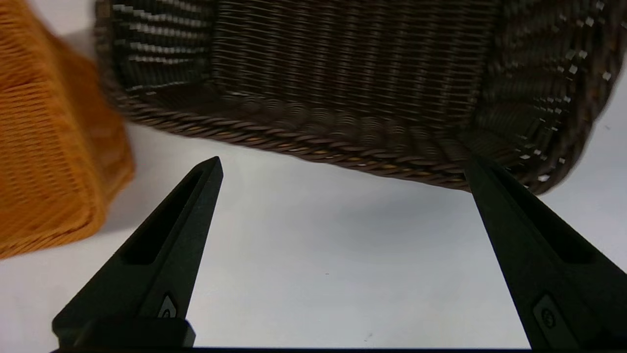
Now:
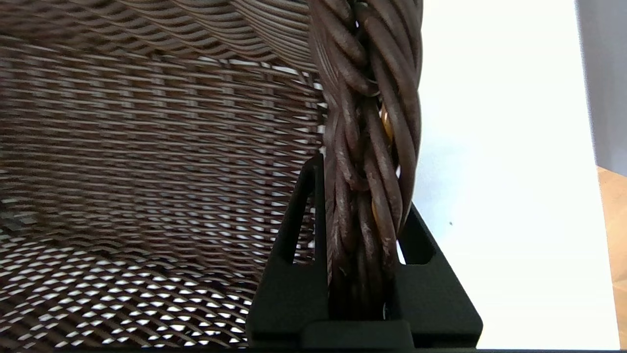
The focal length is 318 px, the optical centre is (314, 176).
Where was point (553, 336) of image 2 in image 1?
out of view
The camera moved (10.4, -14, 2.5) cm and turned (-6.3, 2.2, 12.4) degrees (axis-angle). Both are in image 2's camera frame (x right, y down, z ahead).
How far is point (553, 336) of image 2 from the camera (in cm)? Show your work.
In image 1: out of view, so can't triangulate
Estimated depth ≈ 25.1 cm
